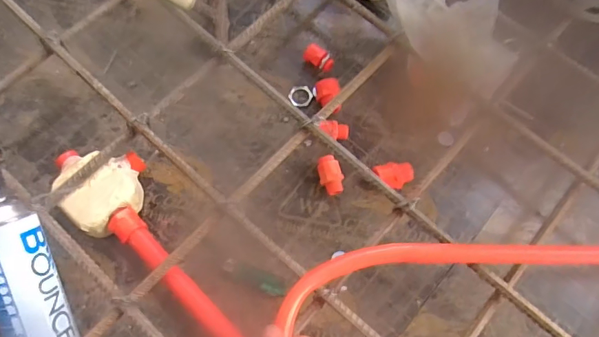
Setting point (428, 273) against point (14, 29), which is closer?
point (428, 273)

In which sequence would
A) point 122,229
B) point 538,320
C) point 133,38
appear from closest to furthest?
point 538,320 < point 122,229 < point 133,38

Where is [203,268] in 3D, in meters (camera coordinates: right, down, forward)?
(-0.120, 0.125, 0.562)

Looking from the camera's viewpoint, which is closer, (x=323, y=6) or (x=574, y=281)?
(x=574, y=281)

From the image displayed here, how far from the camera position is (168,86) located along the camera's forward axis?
636mm

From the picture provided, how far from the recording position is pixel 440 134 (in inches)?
24.56

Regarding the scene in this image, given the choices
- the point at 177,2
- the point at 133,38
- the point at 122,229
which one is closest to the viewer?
the point at 122,229

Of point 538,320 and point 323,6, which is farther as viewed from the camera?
point 323,6

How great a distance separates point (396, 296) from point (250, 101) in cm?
32.5

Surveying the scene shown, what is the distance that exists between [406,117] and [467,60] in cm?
10.9

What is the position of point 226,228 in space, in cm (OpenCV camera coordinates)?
(-9.2, 7.7, 57.1)

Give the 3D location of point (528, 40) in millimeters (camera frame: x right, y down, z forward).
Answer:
(324, -182, 636)

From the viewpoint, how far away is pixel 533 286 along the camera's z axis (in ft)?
1.842

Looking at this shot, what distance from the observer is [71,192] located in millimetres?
527

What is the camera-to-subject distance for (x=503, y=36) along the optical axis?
0.658 m

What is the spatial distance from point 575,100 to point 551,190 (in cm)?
13.0

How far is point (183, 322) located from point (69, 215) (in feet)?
0.610

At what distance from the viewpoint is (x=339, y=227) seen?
1.903ft

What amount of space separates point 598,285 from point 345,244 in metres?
0.329

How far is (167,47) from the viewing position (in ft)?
2.175

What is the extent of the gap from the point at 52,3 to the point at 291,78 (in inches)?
14.75

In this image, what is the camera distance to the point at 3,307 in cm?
45.1

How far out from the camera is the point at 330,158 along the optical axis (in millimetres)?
585
